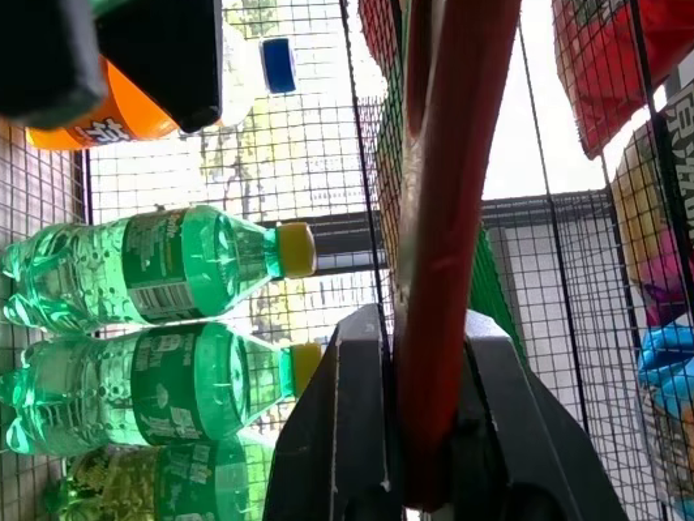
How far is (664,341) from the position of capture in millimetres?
322

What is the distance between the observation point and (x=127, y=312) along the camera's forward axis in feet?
0.869

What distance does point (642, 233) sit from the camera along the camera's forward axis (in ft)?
0.929

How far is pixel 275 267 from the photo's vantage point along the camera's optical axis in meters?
0.280

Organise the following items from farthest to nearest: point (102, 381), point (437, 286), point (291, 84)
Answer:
point (291, 84), point (102, 381), point (437, 286)

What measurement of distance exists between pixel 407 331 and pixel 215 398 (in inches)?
8.33

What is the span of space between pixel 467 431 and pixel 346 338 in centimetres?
2.3

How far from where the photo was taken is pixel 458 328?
0.061 metres

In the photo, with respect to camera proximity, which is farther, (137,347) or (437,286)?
(137,347)

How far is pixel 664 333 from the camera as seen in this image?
0.319 meters

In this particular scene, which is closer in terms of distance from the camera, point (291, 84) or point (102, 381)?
point (102, 381)

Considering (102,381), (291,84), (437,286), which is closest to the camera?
(437,286)

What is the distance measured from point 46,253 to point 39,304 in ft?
0.086

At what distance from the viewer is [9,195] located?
0.927 feet

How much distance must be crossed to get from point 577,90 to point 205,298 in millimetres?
276

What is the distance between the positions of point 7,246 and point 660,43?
0.364m

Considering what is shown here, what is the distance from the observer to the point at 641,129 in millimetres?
277

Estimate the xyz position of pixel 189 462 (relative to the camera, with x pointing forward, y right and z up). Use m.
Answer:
(0.273, -0.084, -0.109)

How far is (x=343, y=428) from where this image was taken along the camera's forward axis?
0.204ft

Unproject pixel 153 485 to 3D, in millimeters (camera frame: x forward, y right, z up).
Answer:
(269, -103, -119)

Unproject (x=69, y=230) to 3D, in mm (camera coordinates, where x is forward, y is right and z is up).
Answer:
(273, -147, 16)

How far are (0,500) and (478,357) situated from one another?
10.68 inches
